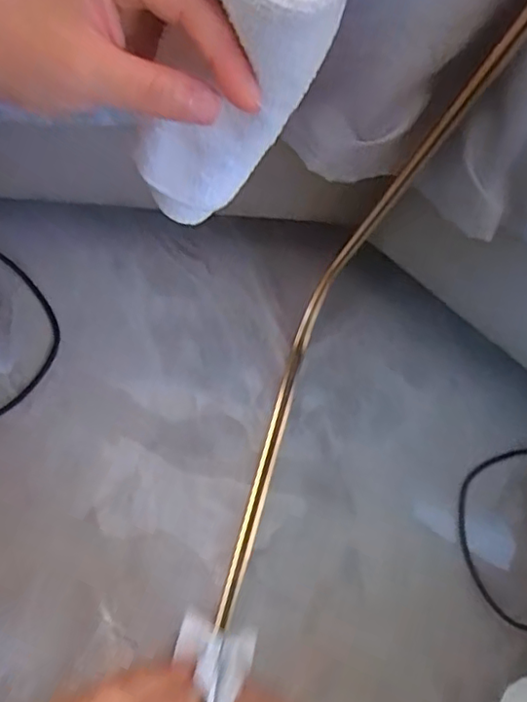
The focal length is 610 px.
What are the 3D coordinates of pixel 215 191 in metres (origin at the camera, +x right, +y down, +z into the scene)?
(-0.023, -0.076, 0.291)

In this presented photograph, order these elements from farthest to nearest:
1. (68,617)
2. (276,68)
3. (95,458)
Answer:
(95,458), (68,617), (276,68)

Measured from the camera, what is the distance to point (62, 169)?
0.485m

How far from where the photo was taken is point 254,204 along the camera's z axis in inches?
20.75

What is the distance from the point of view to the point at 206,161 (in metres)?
0.277

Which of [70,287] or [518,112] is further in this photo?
[70,287]

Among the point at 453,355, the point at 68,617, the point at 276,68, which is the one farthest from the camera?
the point at 453,355

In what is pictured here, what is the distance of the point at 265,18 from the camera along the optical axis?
7.86 inches

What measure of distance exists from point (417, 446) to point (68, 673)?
1.158 feet

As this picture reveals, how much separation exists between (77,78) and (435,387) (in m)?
0.463

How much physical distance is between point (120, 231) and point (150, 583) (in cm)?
31.8

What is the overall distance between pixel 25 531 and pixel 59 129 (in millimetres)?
305

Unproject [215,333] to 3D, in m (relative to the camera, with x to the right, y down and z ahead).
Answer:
(-0.043, -0.016, 0.550)

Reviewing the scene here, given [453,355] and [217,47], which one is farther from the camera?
[453,355]

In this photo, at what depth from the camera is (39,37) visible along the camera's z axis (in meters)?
0.227

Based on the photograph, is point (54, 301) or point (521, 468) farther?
point (521, 468)

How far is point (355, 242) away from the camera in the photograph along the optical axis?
47.7 cm

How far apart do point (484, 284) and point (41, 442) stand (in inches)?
15.44

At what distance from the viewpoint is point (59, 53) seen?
22.5cm

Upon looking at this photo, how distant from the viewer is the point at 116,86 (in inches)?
9.02

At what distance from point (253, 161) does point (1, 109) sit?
0.230 meters

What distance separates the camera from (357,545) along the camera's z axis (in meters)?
0.534

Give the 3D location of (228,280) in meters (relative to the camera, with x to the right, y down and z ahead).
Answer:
(-0.033, -0.067, 0.578)
